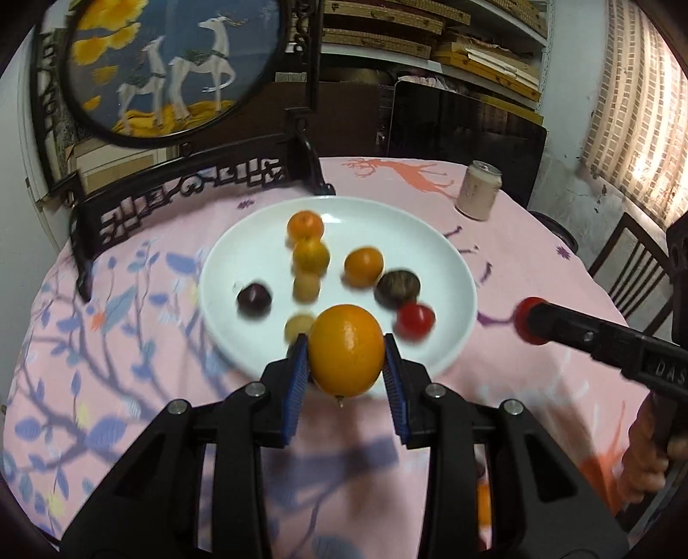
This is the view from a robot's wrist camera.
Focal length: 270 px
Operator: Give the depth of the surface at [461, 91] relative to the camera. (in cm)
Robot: 103.2
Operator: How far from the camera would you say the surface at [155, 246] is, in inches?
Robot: 10.7
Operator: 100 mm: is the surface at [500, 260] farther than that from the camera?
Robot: yep
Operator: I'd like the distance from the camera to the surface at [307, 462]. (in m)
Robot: 0.142
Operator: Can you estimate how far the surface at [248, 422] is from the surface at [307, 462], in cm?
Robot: 11.5
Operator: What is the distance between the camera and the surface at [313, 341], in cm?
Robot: 10.6
